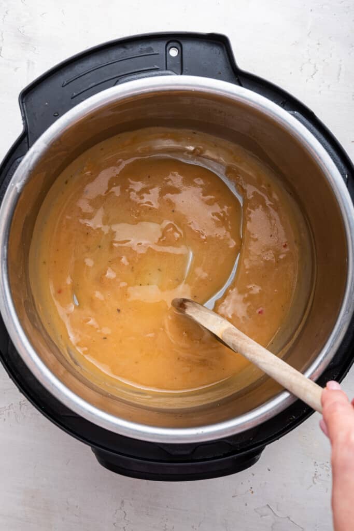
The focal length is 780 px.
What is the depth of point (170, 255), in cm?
62.3
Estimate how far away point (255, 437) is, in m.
0.552
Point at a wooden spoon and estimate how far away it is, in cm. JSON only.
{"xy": [253, 352], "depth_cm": 50.2}
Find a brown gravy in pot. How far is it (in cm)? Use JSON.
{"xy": [163, 255], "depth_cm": 62.3}
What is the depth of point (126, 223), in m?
0.620
